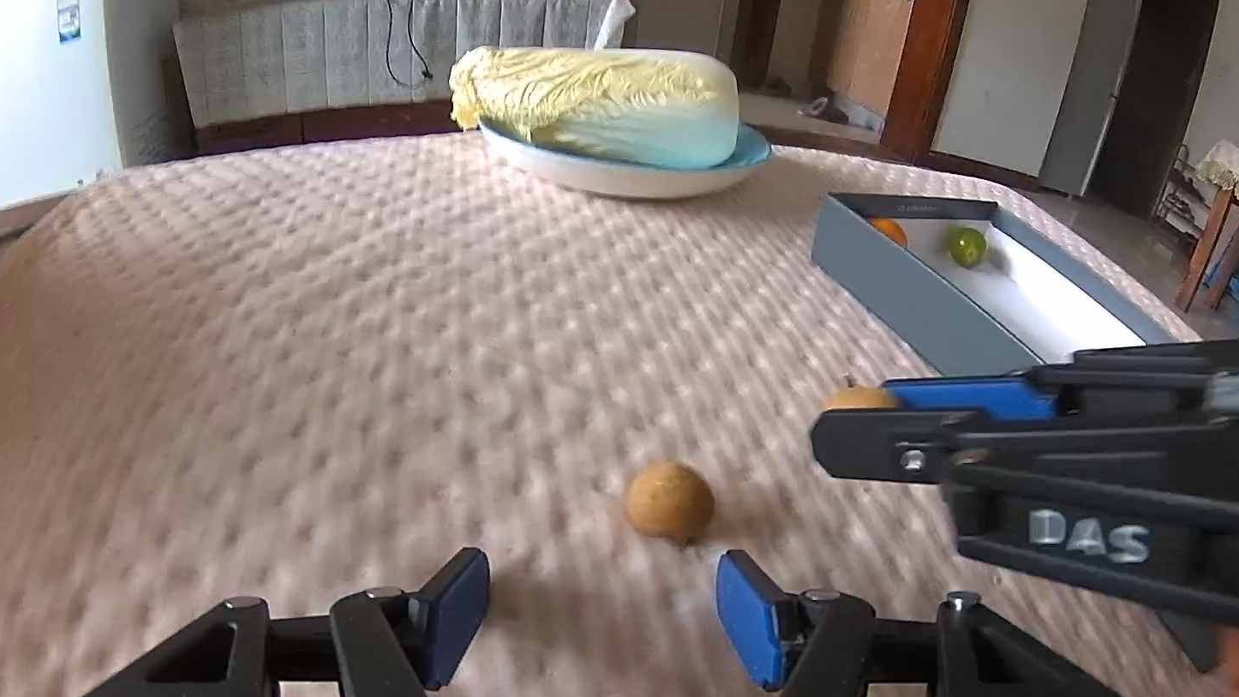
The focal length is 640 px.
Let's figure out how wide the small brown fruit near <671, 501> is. 26 mm
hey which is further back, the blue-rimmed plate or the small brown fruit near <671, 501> The blue-rimmed plate
